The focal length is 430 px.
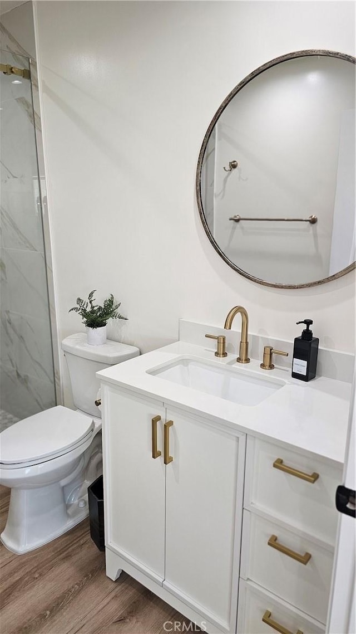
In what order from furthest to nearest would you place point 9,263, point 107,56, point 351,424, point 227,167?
point 9,263 → point 107,56 → point 227,167 → point 351,424

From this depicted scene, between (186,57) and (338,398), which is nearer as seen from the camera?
(338,398)

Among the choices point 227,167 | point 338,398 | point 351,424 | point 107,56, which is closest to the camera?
point 351,424

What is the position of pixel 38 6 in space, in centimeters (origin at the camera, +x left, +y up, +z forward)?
(67, 149, 208)

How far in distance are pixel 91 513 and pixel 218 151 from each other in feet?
4.98

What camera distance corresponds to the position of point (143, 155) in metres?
1.83

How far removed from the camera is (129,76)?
1813 millimetres

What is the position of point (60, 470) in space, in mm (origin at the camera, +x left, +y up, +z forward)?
(481, -627, 1766)

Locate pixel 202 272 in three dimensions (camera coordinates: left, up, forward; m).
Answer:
(-0.10, 0.18, 1.74)

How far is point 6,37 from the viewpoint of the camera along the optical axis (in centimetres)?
225

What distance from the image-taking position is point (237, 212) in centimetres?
158

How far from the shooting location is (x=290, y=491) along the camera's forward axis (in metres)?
1.11

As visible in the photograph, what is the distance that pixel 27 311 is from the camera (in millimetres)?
2537

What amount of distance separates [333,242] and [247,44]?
2.40 feet

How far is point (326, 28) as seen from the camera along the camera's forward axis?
50.8 inches

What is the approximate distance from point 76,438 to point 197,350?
633 mm

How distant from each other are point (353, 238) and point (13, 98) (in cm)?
189

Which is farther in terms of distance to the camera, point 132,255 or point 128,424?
point 132,255

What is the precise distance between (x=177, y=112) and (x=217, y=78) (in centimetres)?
21

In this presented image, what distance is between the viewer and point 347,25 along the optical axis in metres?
1.25

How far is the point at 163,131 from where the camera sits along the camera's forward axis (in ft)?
5.73

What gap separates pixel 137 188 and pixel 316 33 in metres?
0.88

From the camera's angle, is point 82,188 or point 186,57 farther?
point 82,188
